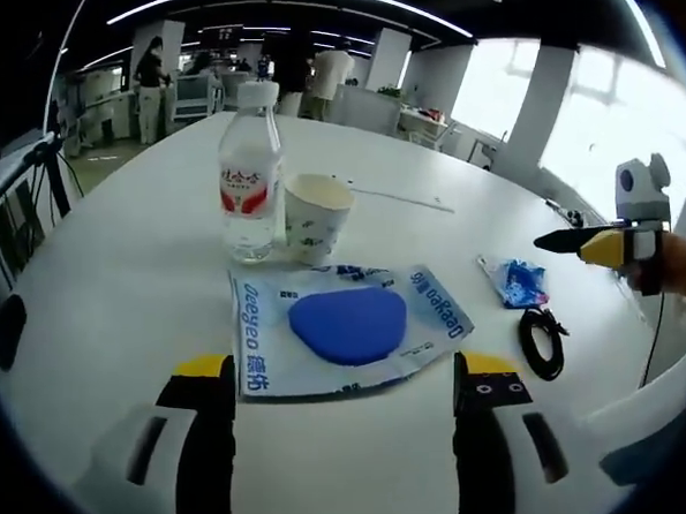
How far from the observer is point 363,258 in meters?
0.295

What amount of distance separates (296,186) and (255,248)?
7.7cm

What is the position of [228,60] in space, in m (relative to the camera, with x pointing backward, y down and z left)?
(-2.074, -2.483, 1.465)

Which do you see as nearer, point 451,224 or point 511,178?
point 451,224

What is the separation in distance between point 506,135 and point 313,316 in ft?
11.474

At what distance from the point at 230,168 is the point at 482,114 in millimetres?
4111

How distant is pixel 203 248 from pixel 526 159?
10.359ft

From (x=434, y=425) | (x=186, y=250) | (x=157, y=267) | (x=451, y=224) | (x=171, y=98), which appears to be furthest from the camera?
(x=171, y=98)

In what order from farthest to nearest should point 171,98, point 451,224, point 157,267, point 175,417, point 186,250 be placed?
point 171,98 → point 451,224 → point 186,250 → point 157,267 → point 175,417

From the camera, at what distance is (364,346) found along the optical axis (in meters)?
0.192

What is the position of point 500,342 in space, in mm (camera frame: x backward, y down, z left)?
(-236, 105, -190)

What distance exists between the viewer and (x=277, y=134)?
0.592ft

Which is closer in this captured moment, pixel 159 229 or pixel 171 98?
pixel 159 229

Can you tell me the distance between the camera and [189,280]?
0.680 feet

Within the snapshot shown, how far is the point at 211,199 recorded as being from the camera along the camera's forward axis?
0.315m

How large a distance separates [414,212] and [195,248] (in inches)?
14.07

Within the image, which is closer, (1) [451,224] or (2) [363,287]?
(2) [363,287]

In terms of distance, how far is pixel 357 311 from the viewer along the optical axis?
217 mm

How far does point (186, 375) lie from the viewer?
80 mm

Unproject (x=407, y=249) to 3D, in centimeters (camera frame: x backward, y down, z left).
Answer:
(-33.1, -1.0, -9.0)

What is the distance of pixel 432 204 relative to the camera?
474 mm

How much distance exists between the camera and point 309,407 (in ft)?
0.505

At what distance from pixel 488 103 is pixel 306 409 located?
165.54 inches
